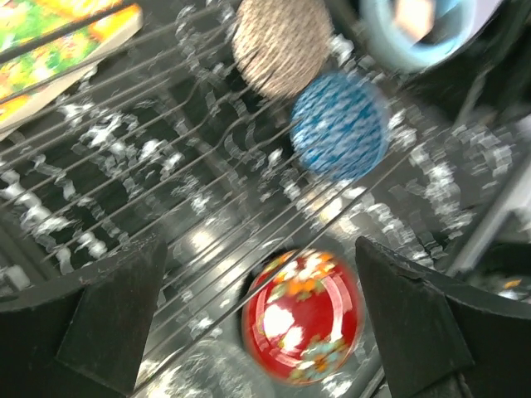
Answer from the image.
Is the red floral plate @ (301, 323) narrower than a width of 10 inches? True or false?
true
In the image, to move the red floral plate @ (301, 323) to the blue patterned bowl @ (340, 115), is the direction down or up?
up
